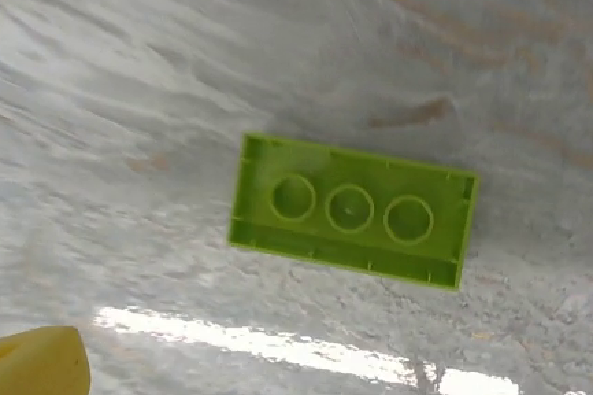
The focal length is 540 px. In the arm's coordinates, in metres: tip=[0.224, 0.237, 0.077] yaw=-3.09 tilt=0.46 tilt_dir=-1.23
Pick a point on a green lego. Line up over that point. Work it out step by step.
Green lego: at (358, 211)
Spot straight below the gripper: (377, 270)
Gap right in the image: about -0.005 m
Gap up in the image: about 0.016 m
Image right, in the arm's axes = (cos(yaw), sin(yaw)) = (cos(-3.09), sin(-3.09)) = (-0.999, -0.052)
Image up, in the arm's axes = (-sin(yaw), cos(yaw)) = (0.052, -0.999)
Move = gap right * image right + gap up * image up = -0.005 * (-0.999, -0.052) + 0.016 * (0.052, -0.999) = (0.006, -0.016) m
Goal = tip + move = (0.224, 0.237) + (0.006, -0.016) = (0.230, 0.221) m
Distance to move = sqrt(0.006^2 + (-0.016)^2) = 0.017 m
Already lined up (within 0.02 m)? 0.017 < 0.02, so yes
